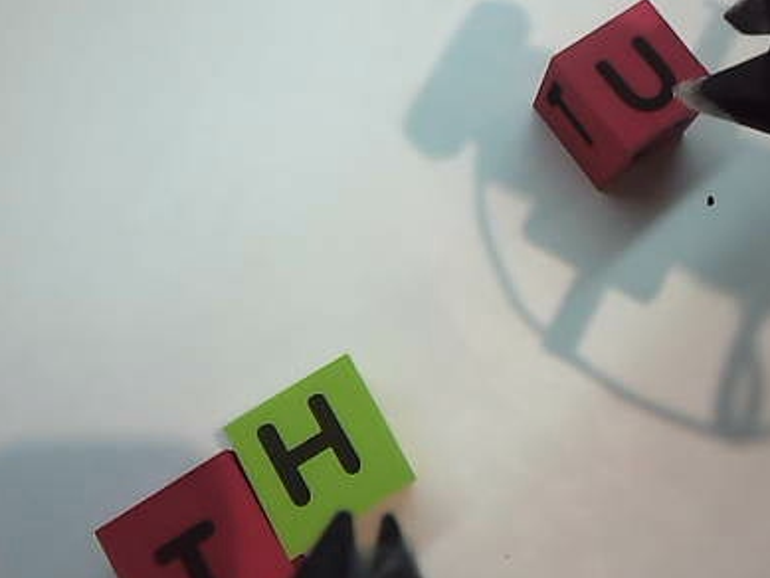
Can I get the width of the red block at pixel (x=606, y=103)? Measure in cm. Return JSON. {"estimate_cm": 6.6}
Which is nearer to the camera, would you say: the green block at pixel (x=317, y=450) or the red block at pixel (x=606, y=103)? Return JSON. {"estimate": "green block"}
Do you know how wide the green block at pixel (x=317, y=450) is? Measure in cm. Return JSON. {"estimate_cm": 5.1}
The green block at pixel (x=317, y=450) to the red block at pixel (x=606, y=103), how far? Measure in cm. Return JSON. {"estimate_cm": 17.6}
